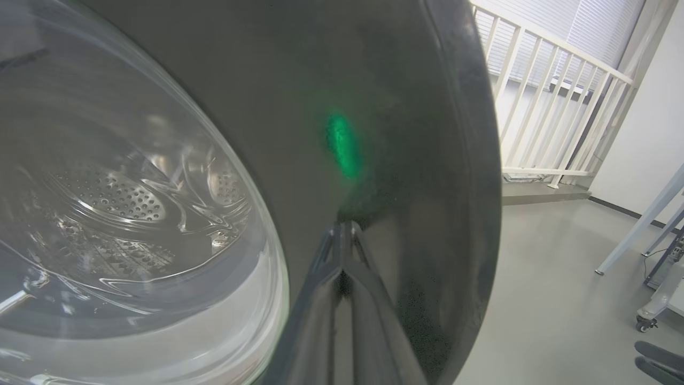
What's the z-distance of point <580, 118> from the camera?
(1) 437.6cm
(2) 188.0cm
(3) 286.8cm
(2) 188.0cm
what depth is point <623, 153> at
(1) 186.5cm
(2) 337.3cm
(1) 186.5cm
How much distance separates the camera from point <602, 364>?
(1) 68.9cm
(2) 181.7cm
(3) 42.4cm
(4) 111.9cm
(1) 68.9cm
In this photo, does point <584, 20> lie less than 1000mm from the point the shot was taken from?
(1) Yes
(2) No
(2) No
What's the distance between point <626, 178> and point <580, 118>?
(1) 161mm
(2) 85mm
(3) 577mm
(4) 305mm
(3) 577mm
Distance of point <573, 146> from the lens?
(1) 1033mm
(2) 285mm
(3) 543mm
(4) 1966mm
(4) 1966mm
